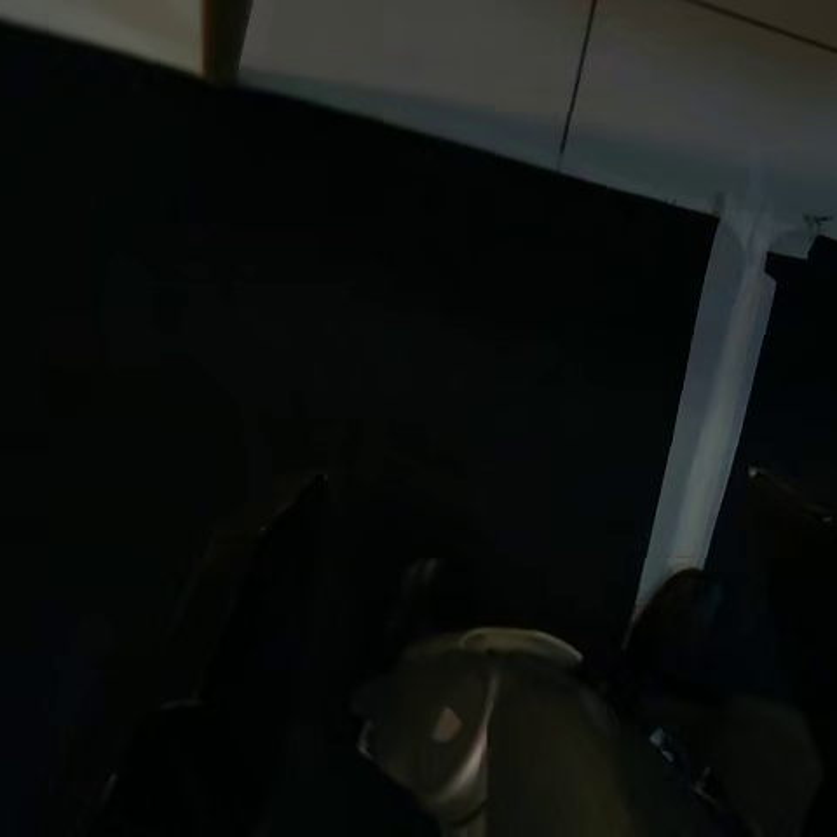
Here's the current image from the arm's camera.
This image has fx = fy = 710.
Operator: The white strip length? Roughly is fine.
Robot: about 0.38 m
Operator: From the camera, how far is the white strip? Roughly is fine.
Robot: about 0.69 m
